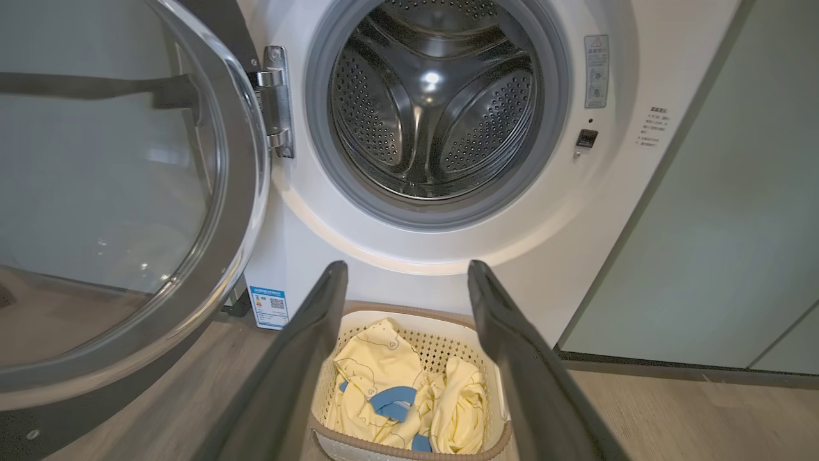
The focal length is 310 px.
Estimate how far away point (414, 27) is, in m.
0.349
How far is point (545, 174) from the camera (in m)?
0.424
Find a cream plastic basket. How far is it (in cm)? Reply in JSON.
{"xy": [439, 331], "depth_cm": 56.6}
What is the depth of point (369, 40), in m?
0.362
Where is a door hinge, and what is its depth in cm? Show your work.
Position in the image: (269, 80)
Edge pixels: (265, 48), (278, 156)
Size in pixels = √((278 − 265)² + (156 − 48)²) = 109 px
Physical size ≈ 13.6 cm
Depth = focal length × physical size ÷ size in pixels = 310 × 13.6 ÷ 109 = 38.7 cm
